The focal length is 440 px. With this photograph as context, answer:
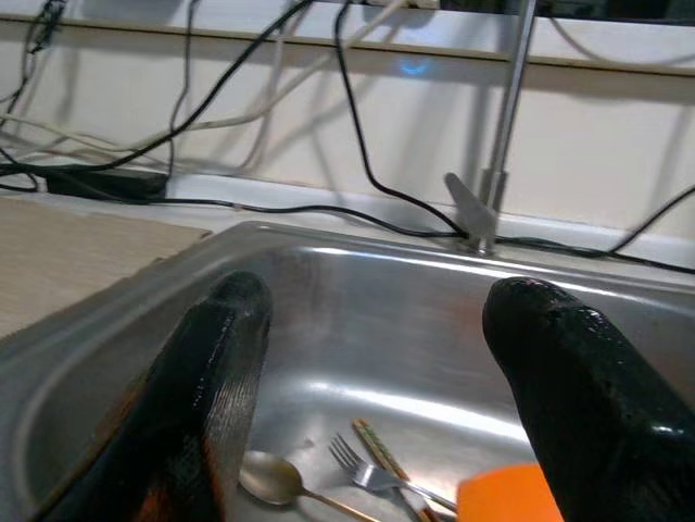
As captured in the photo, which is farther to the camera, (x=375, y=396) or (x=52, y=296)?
(x=375, y=396)

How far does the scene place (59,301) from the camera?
0.881 ft

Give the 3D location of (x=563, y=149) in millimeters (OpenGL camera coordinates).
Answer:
(243, 117, -481)

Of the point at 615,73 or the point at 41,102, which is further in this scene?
the point at 41,102

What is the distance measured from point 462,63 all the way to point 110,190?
441 mm

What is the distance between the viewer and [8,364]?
20.2 centimetres

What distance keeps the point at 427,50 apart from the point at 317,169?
184mm

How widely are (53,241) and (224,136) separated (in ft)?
0.80

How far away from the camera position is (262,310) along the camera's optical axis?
9.1 cm

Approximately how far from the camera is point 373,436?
42.3 cm

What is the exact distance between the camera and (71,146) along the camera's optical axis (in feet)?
1.92

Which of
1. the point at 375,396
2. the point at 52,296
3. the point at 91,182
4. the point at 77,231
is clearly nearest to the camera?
the point at 52,296

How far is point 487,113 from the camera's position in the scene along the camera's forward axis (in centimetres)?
48.5

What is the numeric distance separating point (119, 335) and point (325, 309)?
224 millimetres

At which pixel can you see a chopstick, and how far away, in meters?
[379, 446], 0.412 meters

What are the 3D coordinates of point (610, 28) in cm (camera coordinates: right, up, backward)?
(25.6, 21.7, -41.4)

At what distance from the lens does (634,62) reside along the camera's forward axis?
42.0cm

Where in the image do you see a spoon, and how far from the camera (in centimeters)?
[273, 481], 35.3 centimeters

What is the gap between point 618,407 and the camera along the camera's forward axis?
2.34 inches

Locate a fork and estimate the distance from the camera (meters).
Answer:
(375, 476), 0.378 meters
